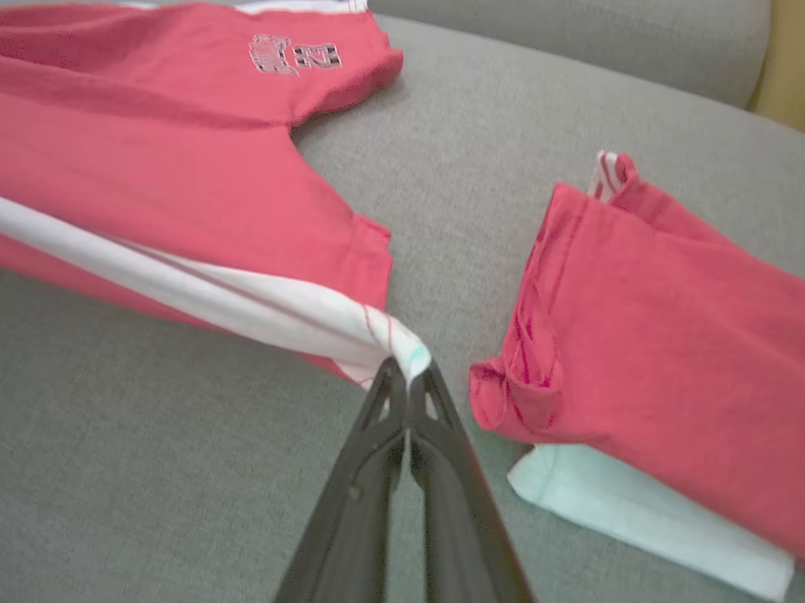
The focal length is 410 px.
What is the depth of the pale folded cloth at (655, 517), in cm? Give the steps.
Actual span ~ 13.7 cm
Endpoints: (521, 457), (791, 578)
Span in the image = sqrt((791 - 521)**2 + (578 - 457)**2) = 296 px
Depth = focal length * actual span / span in the image = 410 * 13.7 / 296 = 19.0 cm
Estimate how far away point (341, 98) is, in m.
0.28
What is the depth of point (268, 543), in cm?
19.1
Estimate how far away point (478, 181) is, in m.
0.28
